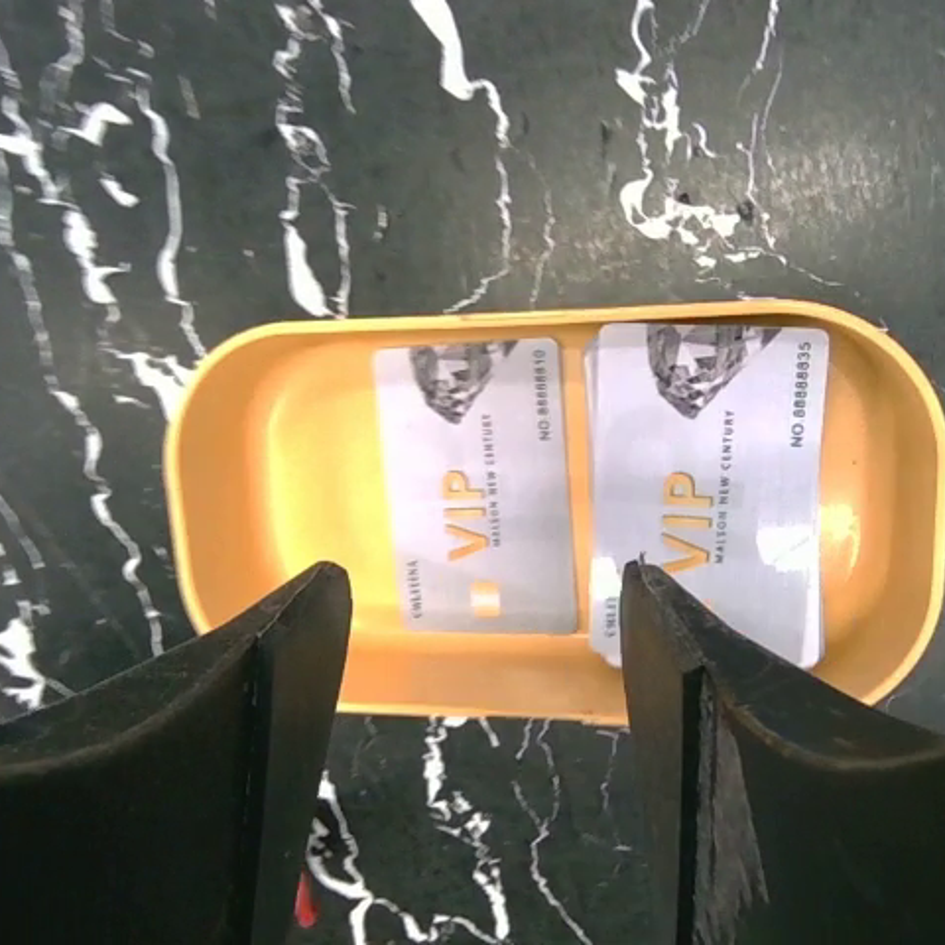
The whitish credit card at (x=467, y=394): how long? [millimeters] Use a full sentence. A ruler laid along the whitish credit card at (x=467, y=394) would read about 83 millimetres.
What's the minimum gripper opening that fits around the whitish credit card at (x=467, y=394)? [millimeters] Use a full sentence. To grasp the whitish credit card at (x=467, y=394), the gripper must open about 52 millimetres.
